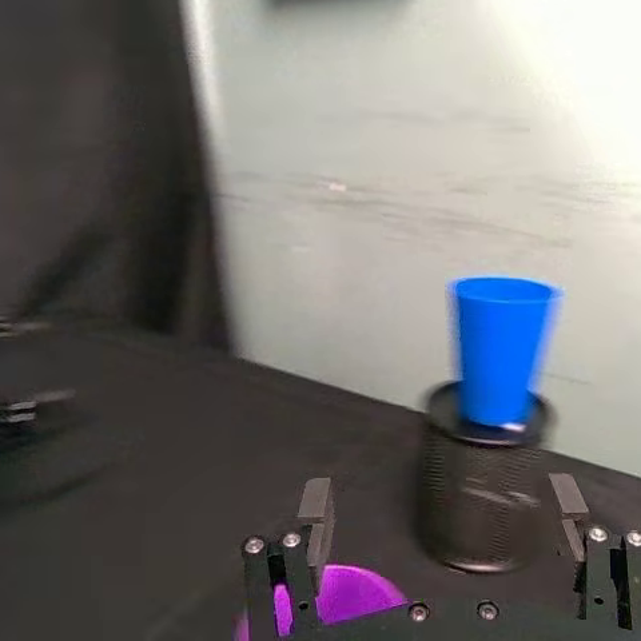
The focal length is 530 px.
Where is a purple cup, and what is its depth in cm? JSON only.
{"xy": [353, 593], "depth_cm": 22.6}
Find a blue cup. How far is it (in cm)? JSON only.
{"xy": [504, 314], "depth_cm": 28.8}
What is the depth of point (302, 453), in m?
0.453
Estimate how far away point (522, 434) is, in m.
0.308
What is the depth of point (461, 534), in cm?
32.8
